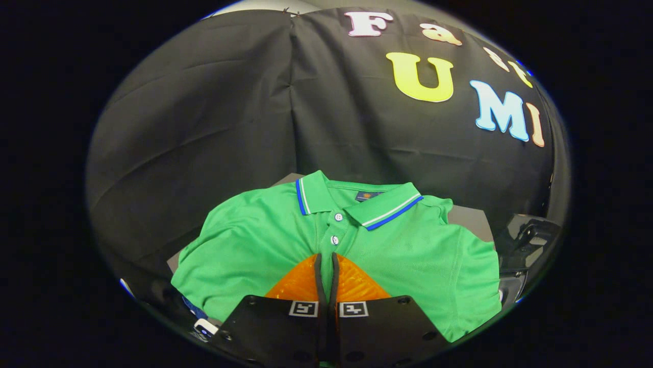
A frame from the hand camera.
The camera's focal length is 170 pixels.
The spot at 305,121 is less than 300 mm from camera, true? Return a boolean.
false
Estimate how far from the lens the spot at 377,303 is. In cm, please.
6.1
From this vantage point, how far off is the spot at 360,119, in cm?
69.5
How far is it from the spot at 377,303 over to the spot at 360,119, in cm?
77.9
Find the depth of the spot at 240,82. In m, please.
0.415
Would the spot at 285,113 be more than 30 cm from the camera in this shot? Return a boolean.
true
